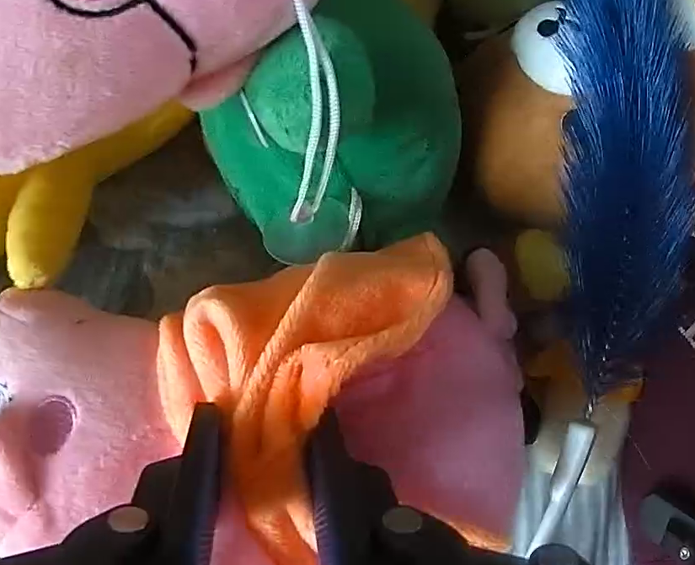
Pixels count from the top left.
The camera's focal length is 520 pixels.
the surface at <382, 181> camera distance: 18 centimeters
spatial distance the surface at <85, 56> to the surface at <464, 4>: 22 centimeters
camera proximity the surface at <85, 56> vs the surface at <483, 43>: the surface at <85, 56>
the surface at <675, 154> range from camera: 15 centimeters
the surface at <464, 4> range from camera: 24 centimeters
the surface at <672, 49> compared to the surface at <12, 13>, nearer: the surface at <12, 13>
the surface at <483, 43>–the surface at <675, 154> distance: 11 centimeters
